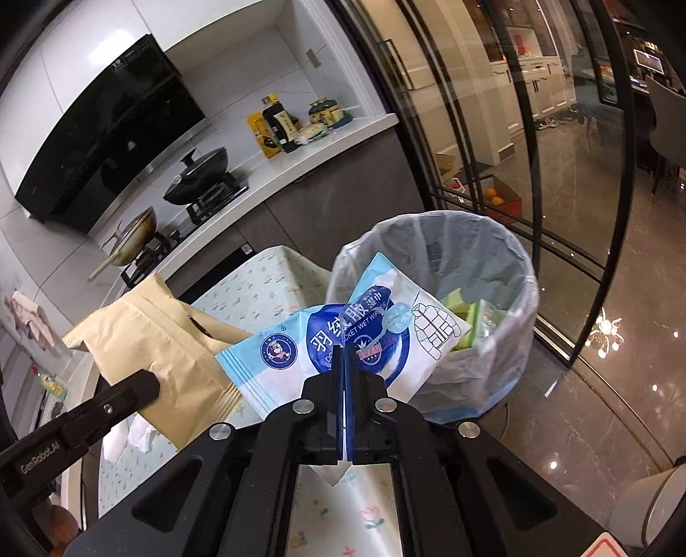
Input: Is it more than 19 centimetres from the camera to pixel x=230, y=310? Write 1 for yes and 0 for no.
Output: 1
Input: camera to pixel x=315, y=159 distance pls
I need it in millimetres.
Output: 749 millimetres
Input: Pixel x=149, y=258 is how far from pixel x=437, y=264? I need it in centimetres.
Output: 111.5 centimetres
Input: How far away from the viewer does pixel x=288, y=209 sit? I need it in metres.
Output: 0.812 metres
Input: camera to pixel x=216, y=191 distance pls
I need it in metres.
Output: 0.945 metres
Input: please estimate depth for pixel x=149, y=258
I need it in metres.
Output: 0.919 metres
